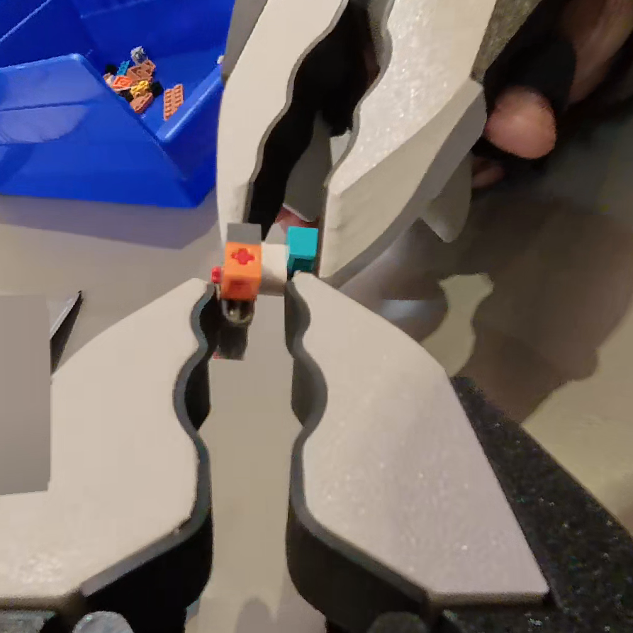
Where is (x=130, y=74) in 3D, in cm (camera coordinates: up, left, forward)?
(21.1, 16.6, 48.1)

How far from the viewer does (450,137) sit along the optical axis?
0.133 meters

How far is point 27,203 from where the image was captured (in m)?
0.420

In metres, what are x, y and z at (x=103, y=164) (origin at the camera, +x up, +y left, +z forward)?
(0.089, 0.128, 0.322)

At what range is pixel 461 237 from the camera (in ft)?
0.791

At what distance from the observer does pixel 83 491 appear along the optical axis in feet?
0.235

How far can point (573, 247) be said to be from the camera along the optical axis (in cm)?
21.8

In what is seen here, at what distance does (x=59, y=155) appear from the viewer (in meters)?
0.341

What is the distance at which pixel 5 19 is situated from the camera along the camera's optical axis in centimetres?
46.0

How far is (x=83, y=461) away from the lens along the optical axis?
7.6 centimetres

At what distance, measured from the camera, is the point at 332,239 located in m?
0.133
